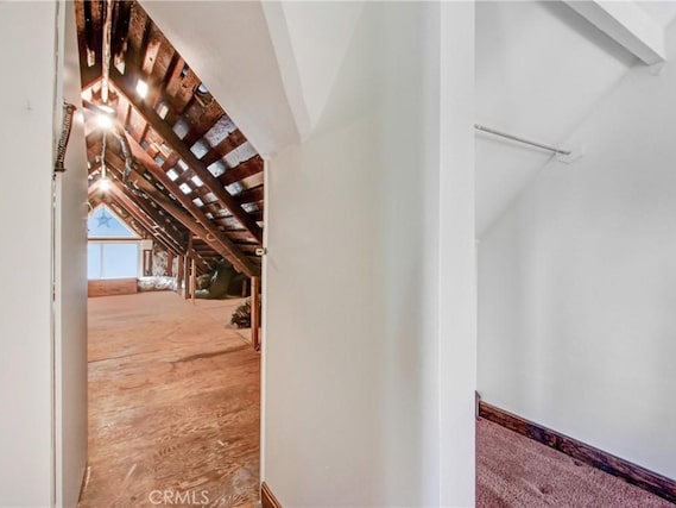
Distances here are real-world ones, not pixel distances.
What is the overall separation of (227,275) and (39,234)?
7048 millimetres

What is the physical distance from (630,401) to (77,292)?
2353mm

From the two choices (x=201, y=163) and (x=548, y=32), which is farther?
(x=201, y=163)

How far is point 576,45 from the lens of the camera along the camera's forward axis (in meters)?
1.23

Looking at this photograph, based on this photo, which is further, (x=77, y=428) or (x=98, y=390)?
(x=98, y=390)

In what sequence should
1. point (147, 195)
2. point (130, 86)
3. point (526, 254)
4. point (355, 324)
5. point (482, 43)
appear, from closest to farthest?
point (355, 324), point (482, 43), point (526, 254), point (130, 86), point (147, 195)

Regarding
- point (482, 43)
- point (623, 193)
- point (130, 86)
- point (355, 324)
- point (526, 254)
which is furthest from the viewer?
point (130, 86)

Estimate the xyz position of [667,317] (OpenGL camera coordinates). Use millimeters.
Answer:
(1352, -259, -1369)

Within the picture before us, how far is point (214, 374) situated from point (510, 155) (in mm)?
2649

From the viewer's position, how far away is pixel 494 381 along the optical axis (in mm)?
2027

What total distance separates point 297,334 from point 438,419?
1.90 feet

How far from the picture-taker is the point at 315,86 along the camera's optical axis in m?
0.91

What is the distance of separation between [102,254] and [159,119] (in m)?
8.47

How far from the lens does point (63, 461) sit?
35.5 inches

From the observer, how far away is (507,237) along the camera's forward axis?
74.7 inches

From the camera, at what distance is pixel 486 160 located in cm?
150

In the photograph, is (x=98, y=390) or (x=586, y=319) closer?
(x=586, y=319)

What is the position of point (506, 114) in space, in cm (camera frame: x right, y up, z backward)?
(67, 56, -132)

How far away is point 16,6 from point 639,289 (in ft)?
7.34

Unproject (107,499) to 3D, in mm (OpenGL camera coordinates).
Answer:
(-974, -1033, -1381)

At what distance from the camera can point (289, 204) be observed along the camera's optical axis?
3.84 feet

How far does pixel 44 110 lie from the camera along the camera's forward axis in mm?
728

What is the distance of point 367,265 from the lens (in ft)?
2.63
